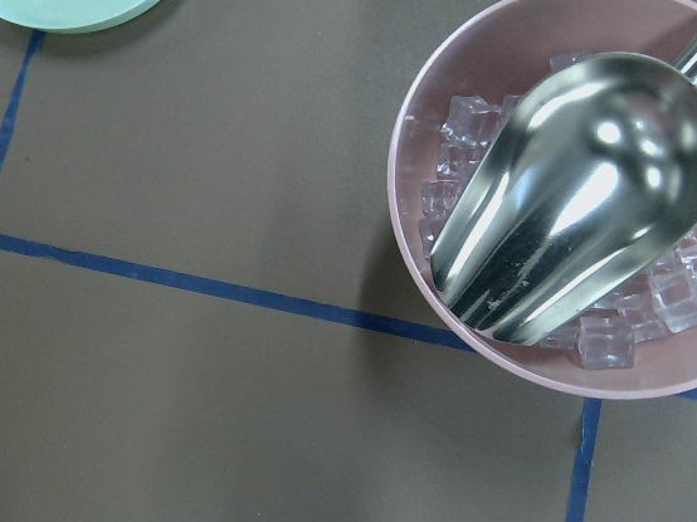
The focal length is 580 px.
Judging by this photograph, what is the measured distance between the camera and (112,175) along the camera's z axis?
379 millimetres

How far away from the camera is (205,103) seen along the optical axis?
38.6 centimetres

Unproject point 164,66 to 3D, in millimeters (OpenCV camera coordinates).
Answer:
(-124, -131, 391)

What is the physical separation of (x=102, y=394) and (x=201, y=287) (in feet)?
0.293

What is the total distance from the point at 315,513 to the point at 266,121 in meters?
0.248

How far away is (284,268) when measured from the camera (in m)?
0.366

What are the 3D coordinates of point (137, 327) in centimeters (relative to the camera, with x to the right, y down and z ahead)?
(-13.2, 4.2, 36.2)

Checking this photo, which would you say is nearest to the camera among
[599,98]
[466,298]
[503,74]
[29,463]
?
[599,98]

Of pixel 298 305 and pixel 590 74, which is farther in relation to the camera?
pixel 298 305

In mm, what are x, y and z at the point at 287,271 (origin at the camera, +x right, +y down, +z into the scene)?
(-38, 6, 365)

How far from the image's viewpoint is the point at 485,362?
0.352 meters

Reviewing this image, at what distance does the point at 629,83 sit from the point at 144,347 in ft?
0.990

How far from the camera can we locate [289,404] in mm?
351

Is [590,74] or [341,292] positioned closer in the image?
[590,74]

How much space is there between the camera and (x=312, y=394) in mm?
352

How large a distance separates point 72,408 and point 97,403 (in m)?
0.016

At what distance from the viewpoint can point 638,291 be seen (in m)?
0.310

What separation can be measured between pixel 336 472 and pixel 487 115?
0.224 m

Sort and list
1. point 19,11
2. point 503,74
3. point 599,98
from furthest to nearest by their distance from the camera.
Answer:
point 19,11, point 503,74, point 599,98

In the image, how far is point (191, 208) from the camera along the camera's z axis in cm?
37.4

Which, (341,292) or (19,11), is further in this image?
(19,11)

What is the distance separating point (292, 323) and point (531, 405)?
0.153 meters

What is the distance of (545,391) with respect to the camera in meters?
0.348
